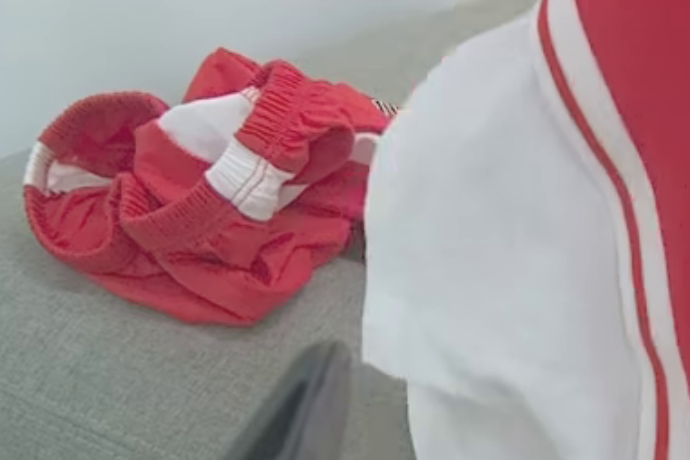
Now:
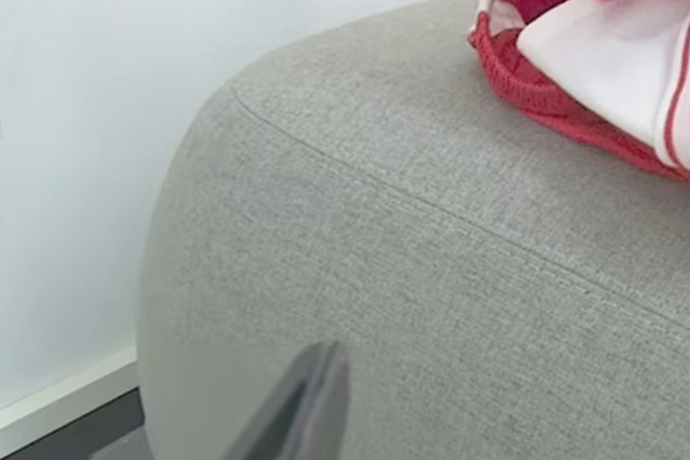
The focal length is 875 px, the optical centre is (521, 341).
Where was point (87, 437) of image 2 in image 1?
out of view
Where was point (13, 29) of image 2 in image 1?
out of view
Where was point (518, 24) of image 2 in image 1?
[72, 191]
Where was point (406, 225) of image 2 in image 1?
out of view
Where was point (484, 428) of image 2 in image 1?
out of view
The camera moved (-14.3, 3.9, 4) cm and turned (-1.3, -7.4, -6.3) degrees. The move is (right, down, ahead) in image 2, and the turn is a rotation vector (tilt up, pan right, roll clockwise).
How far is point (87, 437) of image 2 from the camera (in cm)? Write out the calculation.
Same point in image 1: out of view, so can't triangulate
Depth ≈ 58.0 cm
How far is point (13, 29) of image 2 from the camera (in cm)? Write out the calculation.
Same point in image 1: out of view, so can't triangulate
Depth ≈ 42.5 cm
